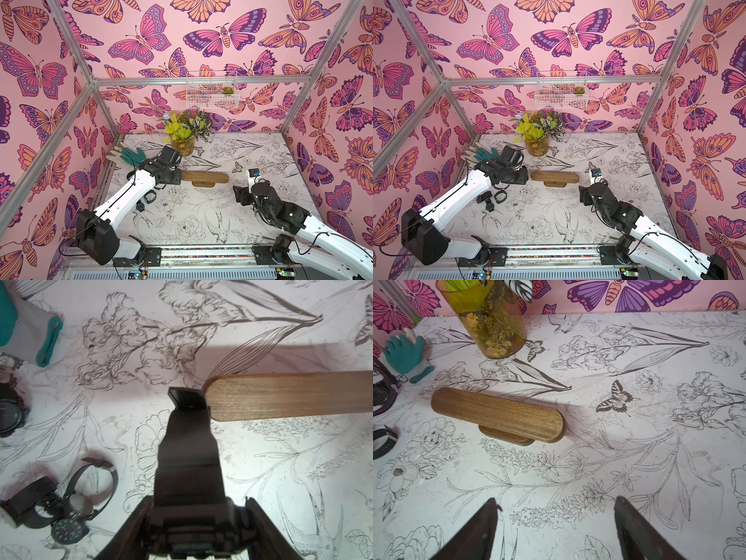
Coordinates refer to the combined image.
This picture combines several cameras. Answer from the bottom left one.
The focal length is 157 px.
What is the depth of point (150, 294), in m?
0.241
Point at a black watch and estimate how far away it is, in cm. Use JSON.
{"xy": [68, 530], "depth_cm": 22.0}
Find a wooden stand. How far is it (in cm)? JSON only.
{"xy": [303, 396], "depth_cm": 18.3}
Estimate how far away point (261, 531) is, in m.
0.068
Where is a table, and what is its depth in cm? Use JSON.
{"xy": [297, 473], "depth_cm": 27.6}
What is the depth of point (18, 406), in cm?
20.5
